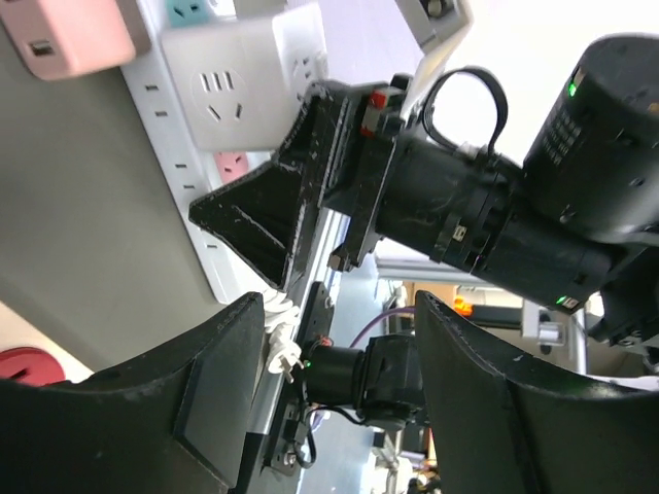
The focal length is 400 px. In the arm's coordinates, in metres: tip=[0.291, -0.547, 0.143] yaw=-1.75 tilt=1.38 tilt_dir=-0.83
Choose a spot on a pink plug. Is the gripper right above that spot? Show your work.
Pink plug: at (72, 36)
Going straight down, the gripper lands at: (89, 291)
Gap right in the image ≈ -0.036 m
Gap up in the image ≈ 0.097 m
Image right, in the arm's axes = (cos(yaw), sin(yaw)) = (cos(-1.75), sin(-1.75)) = (-0.178, -0.984)
Image up, in the arm's axes = (-sin(yaw), cos(yaw)) = (0.984, -0.178)
Move = gap right × image right + gap up × image up = -0.036 × (-0.178, -0.984) + 0.097 × (0.984, -0.178) = (0.102, 0.018) m
New position = tip + move = (0.291, -0.547) + (0.102, 0.018) = (0.393, -0.529) m
Distance to move = √(0.102² + 0.018²) = 0.104 m
Lined up (within 0.02 m)? 0.104 ≥ 0.02, so no
